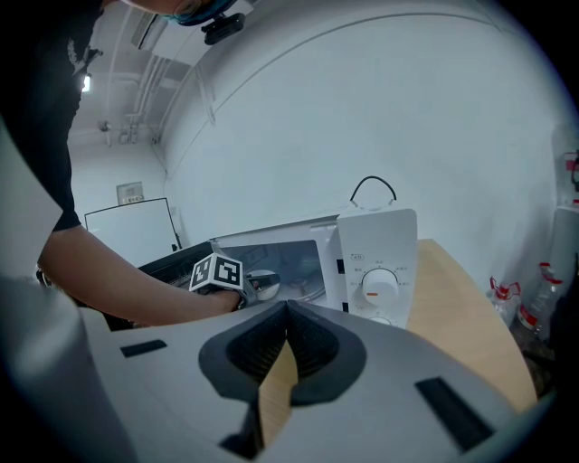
I'd like the distance from the camera to point (348, 188). (in metres) Return JSON. Answer: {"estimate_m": 0.626}
Compared to point (357, 262), how much farther from the lens is point (293, 297)? (in metres) Return JSON. Answer: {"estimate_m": 0.201}
What is the depth value of point (292, 235)? (in metres) Return JSON. Answer: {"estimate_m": 0.203}
